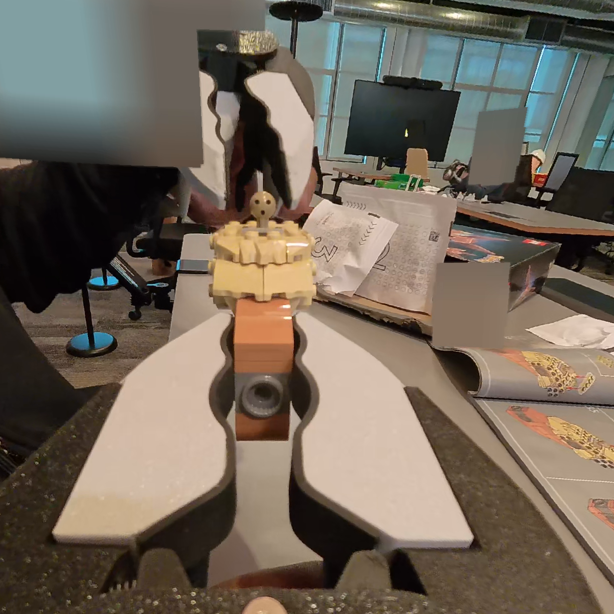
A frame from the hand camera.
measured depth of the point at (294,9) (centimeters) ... 314
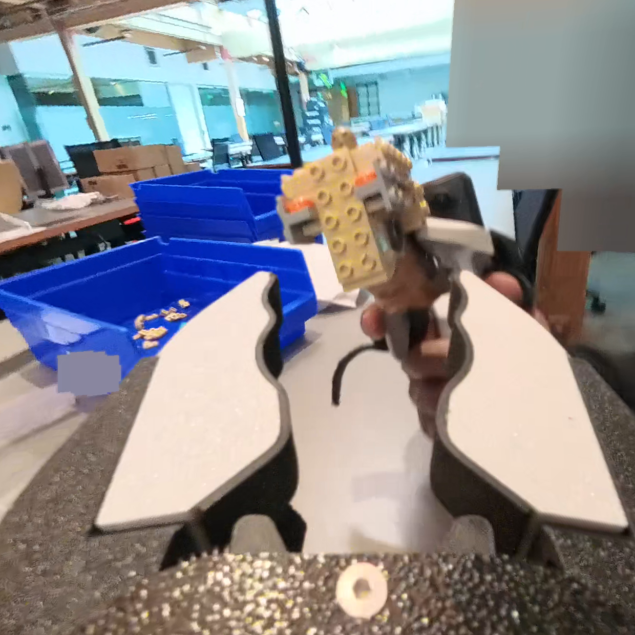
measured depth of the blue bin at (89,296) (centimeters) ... 58
